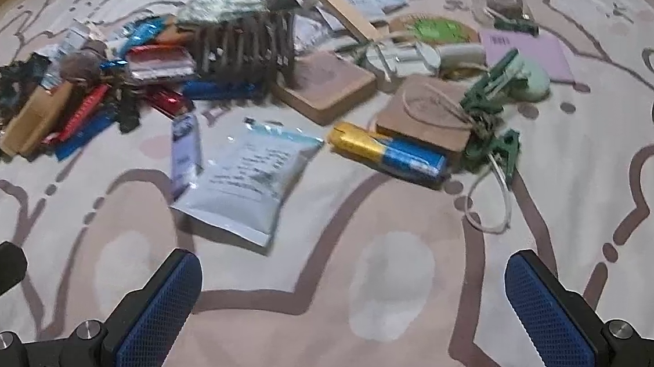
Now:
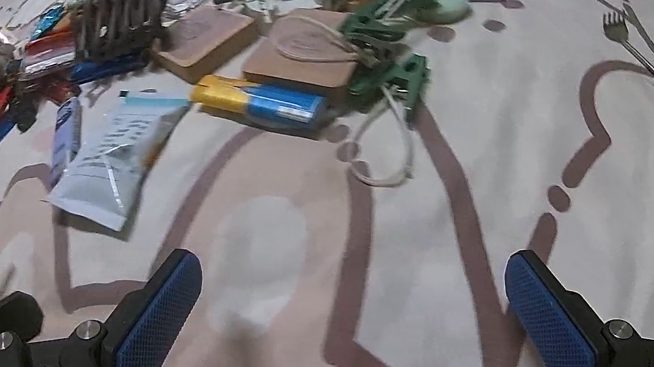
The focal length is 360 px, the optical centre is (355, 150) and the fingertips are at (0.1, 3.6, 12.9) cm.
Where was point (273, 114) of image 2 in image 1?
[406, 166]
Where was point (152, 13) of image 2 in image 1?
[286, 53]
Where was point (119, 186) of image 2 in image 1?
[263, 207]
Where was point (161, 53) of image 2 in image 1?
[289, 91]
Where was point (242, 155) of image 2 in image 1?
[376, 195]
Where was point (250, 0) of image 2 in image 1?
[371, 57]
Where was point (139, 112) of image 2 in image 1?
[272, 142]
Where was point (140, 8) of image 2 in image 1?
[272, 46]
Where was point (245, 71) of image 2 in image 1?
[378, 125]
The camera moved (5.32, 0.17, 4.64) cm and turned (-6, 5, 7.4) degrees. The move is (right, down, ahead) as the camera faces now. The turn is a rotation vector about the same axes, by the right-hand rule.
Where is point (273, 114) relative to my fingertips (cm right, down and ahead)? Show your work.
Match in image 1: (406, 166)
Lens distortion: small
With the camera's turn undone = (406, 166) rotated by (6, -5, -7.4) degrees = (374, 124)
Parallax in x = 374 − 273 = 101 px
Pixels from centre = 374 − 355 = 19 px
Depth = (focal length × move right − pixels from centre × move ahead) ÷ parallax = (360 × 5.32 − 19 × 4.64) ÷ 101 = (1915.2 − 88.16) ÷ 101 = 1827.04 ÷ 101 = 18.1 cm
Right of the camera = (x − centre x) × depth ÷ focal length = (273 − 355) × 18.1 ÷ 360 = -4.1 cm
Down from the camera = (y − centre y) × depth ÷ focal length = (114 − 150) × 18.1 ÷ 360 = -1.8 cm
From the fingertips = (right, down, depth) − fingertips = (-4.1, -1.8, 18.1) − (0.1, 3.6, 12.9) = (-4.2, -5.4, 5.2) cm
Is that point where the fingertips would close? no
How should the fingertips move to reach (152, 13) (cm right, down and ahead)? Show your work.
Match in image 1: (286, 53)
Lens distortion: too large to triangulate
Estimated depth ≈ 20.8 cm
Right of the camera ≈ -14.1 cm
Down from the camera ≈ -9.6 cm
From the fingertips = (right, down, depth) − fingertips = (-14.1, -9.6, 20.8) − (0.1, 3.6, 12.9) = (-14.2, -13.2, 7.9) cm
Is that point where the fingertips would close? no
